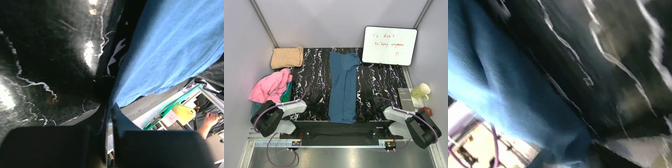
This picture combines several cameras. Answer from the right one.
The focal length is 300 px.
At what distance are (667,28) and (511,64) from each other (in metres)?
0.070

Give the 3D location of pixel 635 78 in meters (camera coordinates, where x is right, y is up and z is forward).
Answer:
(0.018, 0.001, 0.071)

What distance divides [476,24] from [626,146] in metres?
0.072

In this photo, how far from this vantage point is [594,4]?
2.38 inches

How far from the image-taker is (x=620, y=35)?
0.061 metres

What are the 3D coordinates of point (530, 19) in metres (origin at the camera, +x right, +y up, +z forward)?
(-0.008, 0.019, 0.089)

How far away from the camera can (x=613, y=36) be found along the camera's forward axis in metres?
0.064

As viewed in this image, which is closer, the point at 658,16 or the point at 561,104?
the point at 658,16

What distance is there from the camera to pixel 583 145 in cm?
13.3

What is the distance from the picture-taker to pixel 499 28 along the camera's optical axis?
0.113 meters

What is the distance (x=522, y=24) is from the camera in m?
0.097

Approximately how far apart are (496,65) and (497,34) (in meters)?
0.011

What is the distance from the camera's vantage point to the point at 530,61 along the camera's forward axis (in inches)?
4.67

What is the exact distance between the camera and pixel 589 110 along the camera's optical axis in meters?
0.116

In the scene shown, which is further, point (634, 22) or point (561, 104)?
point (561, 104)

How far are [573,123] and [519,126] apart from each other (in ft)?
0.079

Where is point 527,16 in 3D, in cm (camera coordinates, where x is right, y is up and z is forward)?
(-1.0, 1.9, 8.9)

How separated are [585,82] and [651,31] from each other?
0.146 ft

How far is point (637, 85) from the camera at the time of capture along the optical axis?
7.3 cm

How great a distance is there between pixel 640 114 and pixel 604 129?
3.8 cm

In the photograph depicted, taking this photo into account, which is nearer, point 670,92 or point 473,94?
point 670,92
